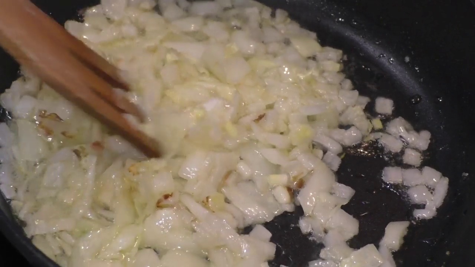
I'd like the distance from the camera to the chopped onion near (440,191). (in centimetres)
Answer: 26.0 cm.
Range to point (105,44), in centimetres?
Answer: 27.6 cm.
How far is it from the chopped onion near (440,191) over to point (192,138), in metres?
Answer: 0.105 m.
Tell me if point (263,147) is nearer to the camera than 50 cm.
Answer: Yes.
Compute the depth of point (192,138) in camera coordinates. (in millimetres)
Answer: 256 mm.
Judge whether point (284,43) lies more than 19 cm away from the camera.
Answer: Yes.
